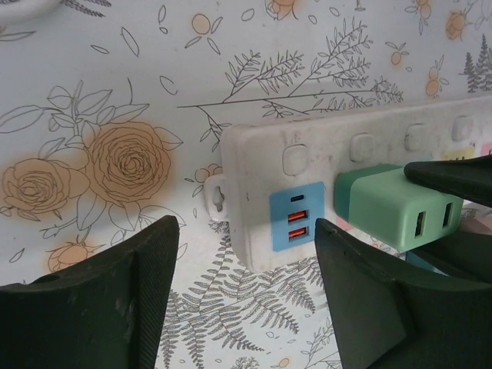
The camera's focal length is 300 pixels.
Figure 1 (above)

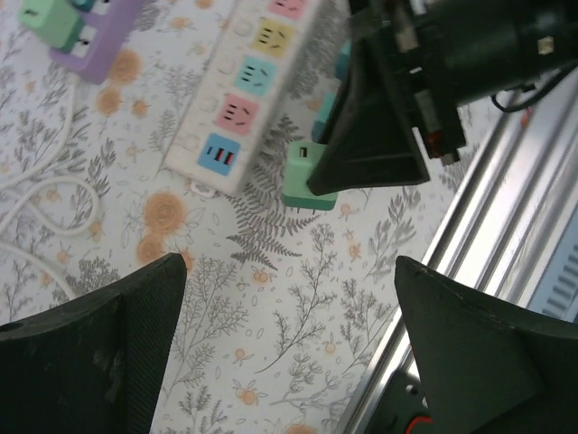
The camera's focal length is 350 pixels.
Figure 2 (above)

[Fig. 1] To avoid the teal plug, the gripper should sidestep left.
